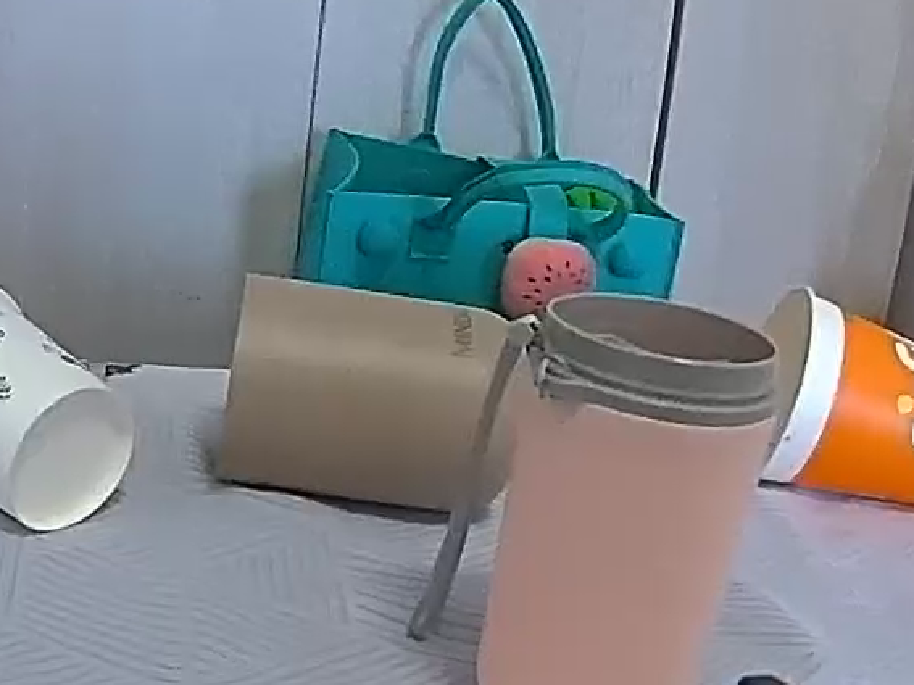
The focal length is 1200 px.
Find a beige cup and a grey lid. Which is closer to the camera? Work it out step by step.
Beige cup: pixel (365, 415), depth ≈ 40.4 cm
Grey lid: pixel (661, 392), depth ≈ 25.4 cm
Comparison: 25.4 < 40.4
Closer: grey lid
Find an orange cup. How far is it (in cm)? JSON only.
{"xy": [908, 431], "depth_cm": 47.1}
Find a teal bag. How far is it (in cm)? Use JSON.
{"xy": [486, 218], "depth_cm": 88.2}
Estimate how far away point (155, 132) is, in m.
1.005
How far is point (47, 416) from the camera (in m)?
0.365
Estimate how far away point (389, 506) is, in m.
0.431
